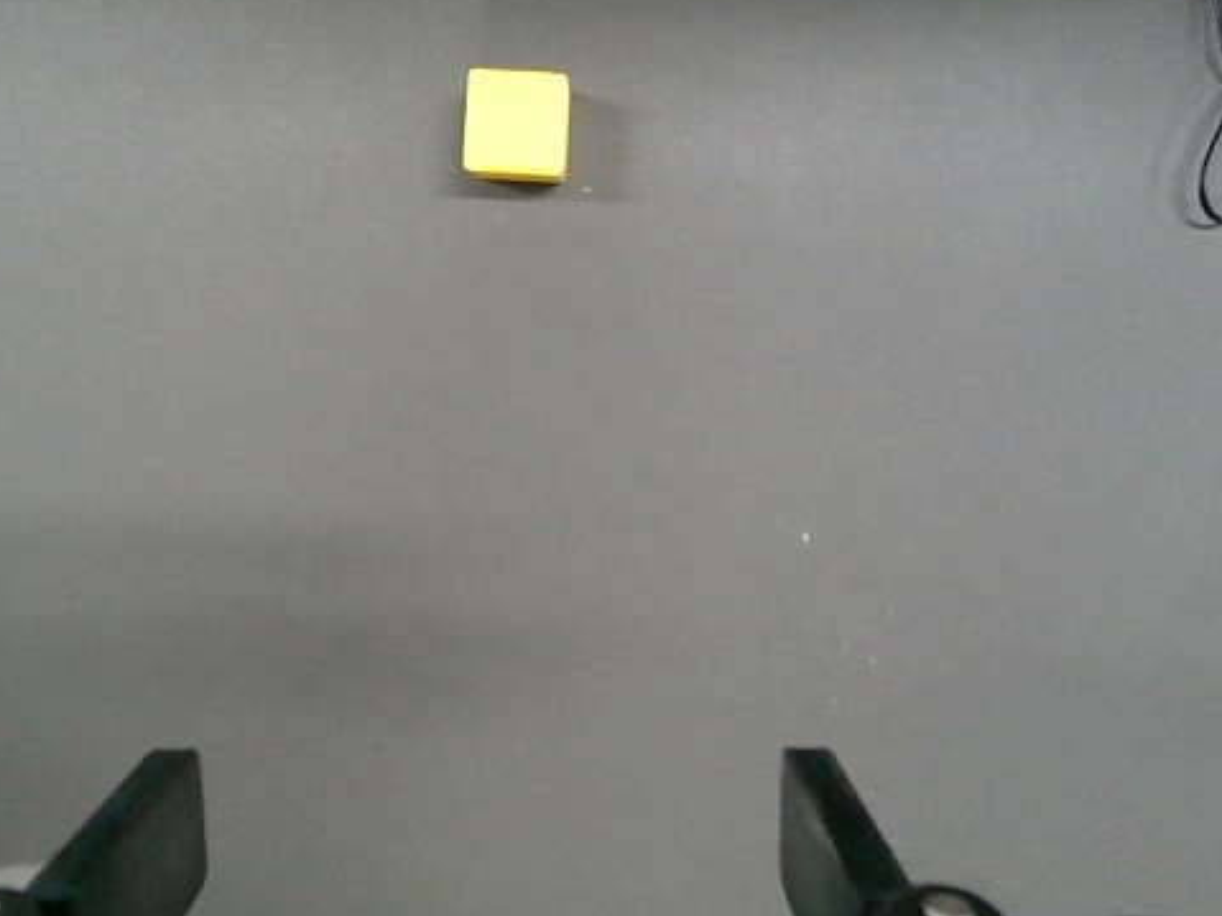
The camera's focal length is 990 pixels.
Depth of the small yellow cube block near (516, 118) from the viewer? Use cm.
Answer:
In camera coordinates, the small yellow cube block near (516, 118) has a depth of 48.9 cm.
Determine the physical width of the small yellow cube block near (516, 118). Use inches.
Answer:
The real-world width of the small yellow cube block near (516, 118) is close to 2.0 in.
